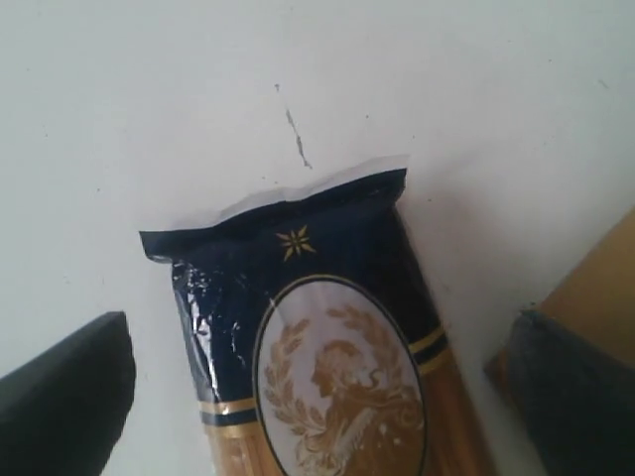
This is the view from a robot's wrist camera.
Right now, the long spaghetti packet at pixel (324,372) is 4.2cm from the gripper tips.
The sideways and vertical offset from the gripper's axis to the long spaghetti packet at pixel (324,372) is 0.1cm right and 3.1cm down.
